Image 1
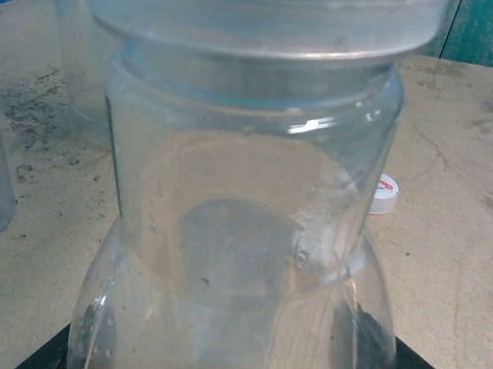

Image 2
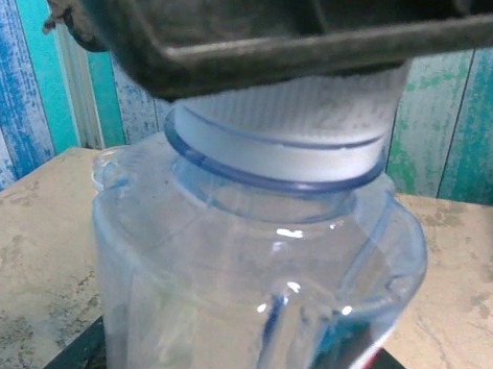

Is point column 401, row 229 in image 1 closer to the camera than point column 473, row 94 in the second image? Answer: Yep.
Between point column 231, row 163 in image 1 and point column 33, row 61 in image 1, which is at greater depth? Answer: Point column 33, row 61 in image 1.
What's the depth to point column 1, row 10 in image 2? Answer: 23.1 inches.
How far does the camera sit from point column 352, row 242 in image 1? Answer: 9.1 inches.
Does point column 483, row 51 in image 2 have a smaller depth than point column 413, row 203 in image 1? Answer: Nope.
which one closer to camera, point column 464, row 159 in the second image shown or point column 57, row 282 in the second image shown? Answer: Point column 57, row 282 in the second image shown.
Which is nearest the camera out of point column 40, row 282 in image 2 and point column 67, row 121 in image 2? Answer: Point column 40, row 282 in image 2.
